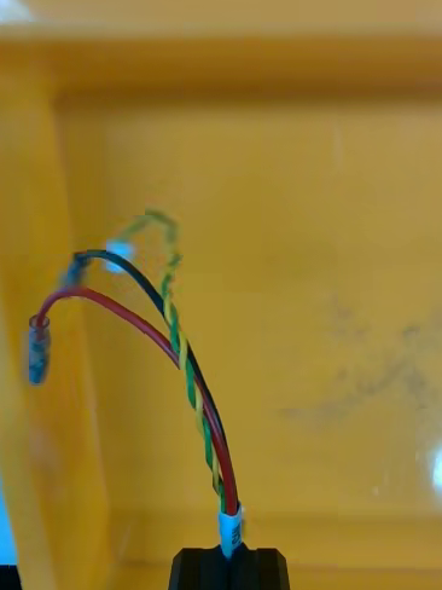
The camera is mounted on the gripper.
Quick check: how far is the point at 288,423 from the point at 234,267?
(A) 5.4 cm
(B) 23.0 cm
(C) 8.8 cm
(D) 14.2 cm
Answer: (C)
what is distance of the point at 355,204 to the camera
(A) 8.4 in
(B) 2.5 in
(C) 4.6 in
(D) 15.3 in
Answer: (A)
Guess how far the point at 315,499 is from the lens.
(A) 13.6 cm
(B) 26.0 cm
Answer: (B)
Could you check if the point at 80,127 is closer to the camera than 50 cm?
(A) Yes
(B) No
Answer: (A)
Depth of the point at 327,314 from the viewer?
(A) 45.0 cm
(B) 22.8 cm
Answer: (B)
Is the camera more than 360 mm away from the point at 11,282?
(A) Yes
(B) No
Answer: (B)
